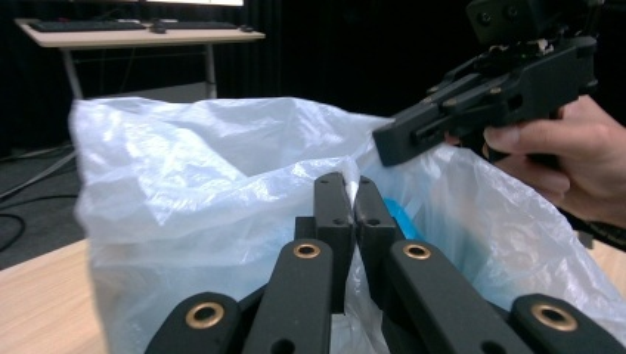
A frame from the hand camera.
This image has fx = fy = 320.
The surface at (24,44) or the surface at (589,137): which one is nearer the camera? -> The surface at (589,137)
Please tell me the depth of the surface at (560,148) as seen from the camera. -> 18.0 centimeters
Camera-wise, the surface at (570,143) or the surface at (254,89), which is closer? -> The surface at (570,143)
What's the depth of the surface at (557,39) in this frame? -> 17.9 centimeters
